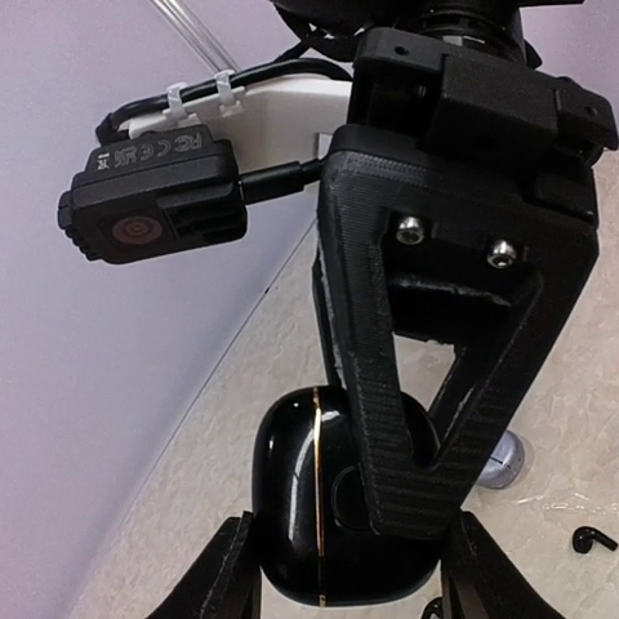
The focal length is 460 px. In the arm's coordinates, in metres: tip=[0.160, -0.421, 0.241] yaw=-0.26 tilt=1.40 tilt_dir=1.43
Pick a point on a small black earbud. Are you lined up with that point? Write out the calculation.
Small black earbud: pixel (583, 538)
Spot straight below the gripper: (348, 535)
Offset right in the image ≈ 0.031 m
Offset up in the image ≈ 0.055 m
Image right, in the arm's axes = (cos(yaw), sin(yaw)) = (cos(-0.26), sin(-0.26)) = (0.966, -0.257)
Image up, in the arm's axes = (-sin(yaw), cos(yaw)) = (0.257, 0.966)
Move = offset right · image right + offset up · image up = 0.031 · (0.966, -0.257) + 0.055 · (0.257, 0.966) = (0.044, 0.045) m
New position = tip + move = (0.160, -0.421) + (0.044, 0.045) = (0.204, -0.376) m
Distance to move = √(0.044² + 0.045²) = 0.063 m
Lined up (within 0.02 m)? 0.063 ≥ 0.02, so no
